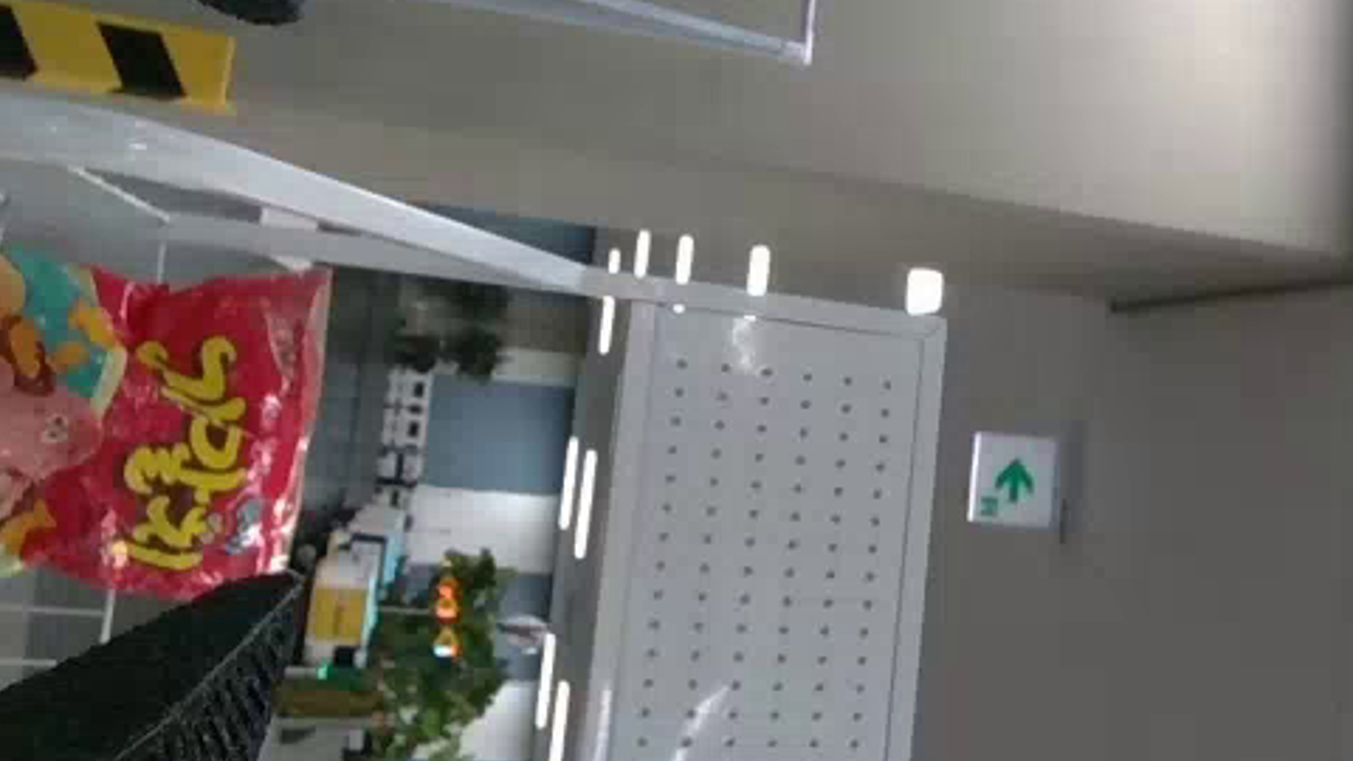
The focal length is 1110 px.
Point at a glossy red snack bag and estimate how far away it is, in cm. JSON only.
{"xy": [184, 505], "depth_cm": 49.9}
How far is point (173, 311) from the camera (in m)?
0.517
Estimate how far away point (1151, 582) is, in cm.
240.6
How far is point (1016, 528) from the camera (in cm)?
287.6
